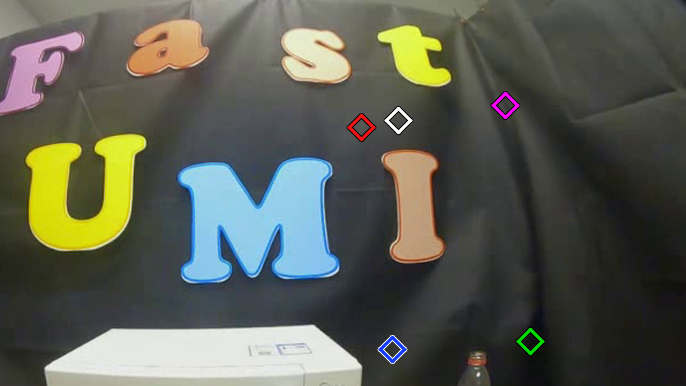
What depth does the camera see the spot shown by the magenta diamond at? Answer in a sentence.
The spot shown by the magenta diamond has a depth from the camera of 96.8 centimetres.
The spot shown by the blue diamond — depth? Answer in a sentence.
The depth at the spot shown by the blue diamond is 77.0 centimetres.
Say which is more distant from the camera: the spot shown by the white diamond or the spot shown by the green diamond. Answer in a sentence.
Of the spot shown by the white diamond and the spot shown by the green diamond, the one farther from the camera is the spot shown by the white diamond.
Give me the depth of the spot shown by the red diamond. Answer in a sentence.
The spot shown by the red diamond appears at a camera distance of 91.4 centimetres.
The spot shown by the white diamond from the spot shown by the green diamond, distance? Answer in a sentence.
The straight-line distance between the spot shown by the white diamond and the spot shown by the green diamond is 67.6 centimetres.
